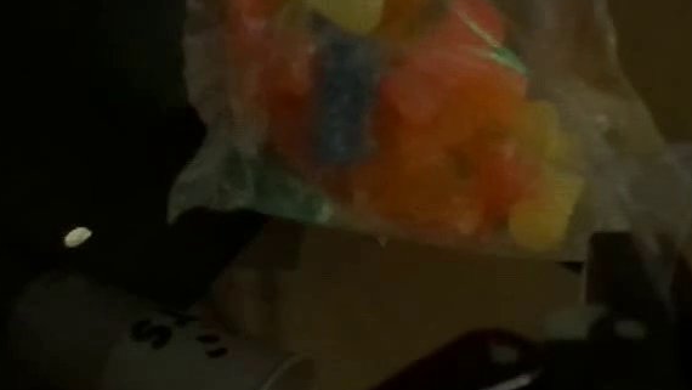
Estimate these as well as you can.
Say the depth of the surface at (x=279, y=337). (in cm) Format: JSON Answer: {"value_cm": 74.8}
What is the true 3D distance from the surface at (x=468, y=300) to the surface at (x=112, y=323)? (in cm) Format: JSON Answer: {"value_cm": 31.5}
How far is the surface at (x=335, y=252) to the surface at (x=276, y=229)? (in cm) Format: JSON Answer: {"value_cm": 6.0}
